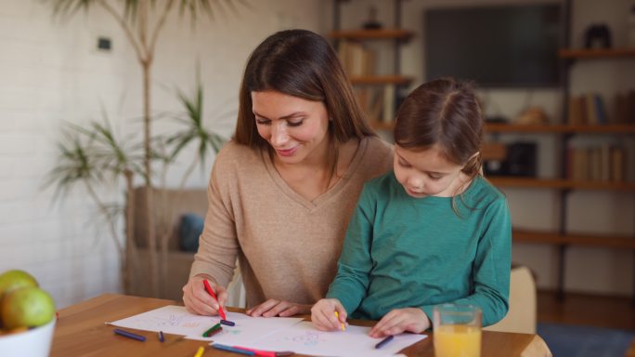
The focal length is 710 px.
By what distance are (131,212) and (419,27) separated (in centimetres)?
348

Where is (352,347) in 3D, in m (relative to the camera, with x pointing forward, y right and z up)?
(1.17, 0.06, -0.28)

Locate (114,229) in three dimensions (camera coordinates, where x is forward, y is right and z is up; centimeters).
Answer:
(357, -102, -25)

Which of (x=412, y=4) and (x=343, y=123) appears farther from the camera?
(x=412, y=4)

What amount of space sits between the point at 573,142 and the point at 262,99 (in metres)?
4.50

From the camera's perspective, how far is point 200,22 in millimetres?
4344

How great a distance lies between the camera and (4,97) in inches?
113

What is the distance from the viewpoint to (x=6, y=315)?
95 centimetres

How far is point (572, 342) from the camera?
4109 mm

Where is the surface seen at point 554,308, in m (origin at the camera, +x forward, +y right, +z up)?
(5.04, 1.68, -0.92)

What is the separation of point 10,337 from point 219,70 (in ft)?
12.5

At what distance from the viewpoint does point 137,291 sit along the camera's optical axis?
3498 millimetres

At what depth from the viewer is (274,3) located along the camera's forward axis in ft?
17.2

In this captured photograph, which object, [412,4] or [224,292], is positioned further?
[412,4]

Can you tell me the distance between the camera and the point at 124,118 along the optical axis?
3.67 metres

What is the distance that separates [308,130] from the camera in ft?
5.10

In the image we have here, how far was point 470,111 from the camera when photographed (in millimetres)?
1346

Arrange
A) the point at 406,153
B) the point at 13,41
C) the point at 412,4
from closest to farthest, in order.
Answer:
1. the point at 406,153
2. the point at 13,41
3. the point at 412,4

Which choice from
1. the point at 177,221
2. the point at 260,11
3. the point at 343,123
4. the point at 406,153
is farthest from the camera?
the point at 260,11

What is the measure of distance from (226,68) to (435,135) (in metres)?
3.56

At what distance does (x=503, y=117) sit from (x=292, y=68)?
434 centimetres

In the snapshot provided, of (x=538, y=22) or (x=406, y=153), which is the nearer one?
(x=406, y=153)

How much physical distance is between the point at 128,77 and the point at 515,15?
3.19 m
